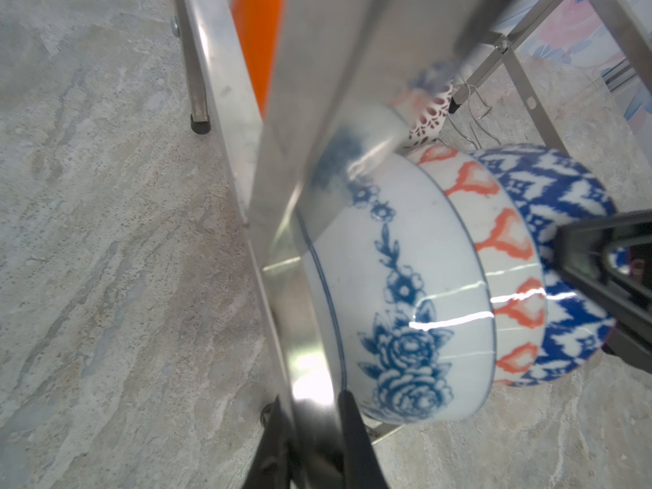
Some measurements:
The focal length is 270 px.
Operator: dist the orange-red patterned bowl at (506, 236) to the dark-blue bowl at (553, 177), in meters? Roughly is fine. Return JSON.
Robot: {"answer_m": 0.04}
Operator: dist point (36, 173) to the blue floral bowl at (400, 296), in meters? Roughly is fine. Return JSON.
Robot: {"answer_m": 0.25}
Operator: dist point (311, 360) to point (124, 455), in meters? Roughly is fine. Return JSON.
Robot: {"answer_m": 0.17}
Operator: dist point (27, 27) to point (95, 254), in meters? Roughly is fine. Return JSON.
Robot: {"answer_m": 0.19}
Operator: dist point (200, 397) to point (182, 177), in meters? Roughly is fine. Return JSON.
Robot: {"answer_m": 0.16}
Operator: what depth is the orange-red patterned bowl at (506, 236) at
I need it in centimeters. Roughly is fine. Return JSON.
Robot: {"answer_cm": 9}
